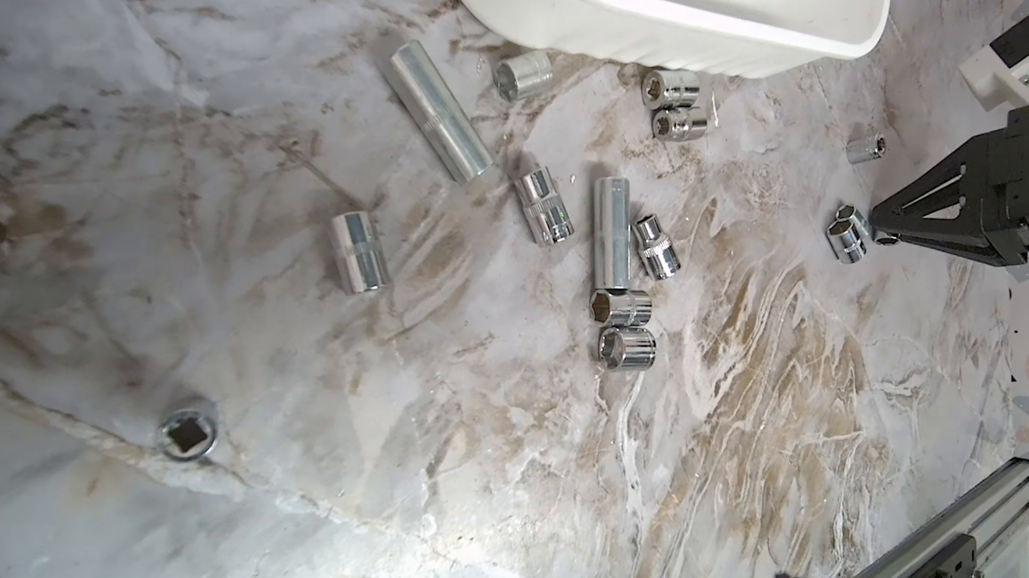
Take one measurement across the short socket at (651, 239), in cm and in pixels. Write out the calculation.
True span ≈ 3.0 cm
Endpoints: (643, 218), (667, 277)
Apparent span = sqrt((667 - 643)^2 + (277 - 218)^2) = 64 px
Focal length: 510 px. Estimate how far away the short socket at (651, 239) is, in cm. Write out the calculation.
Distance from the camera = focal length * true span / apparent span = 510 * 3.0 / 64 = 23.9 cm
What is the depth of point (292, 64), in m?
0.170
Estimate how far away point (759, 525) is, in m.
0.313
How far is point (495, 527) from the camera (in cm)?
21.3
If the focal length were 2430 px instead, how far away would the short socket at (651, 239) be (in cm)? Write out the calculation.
Distance from the camera = focal length * true span / apparent span = 2430 * 3.0 / 64 = 113.9 cm
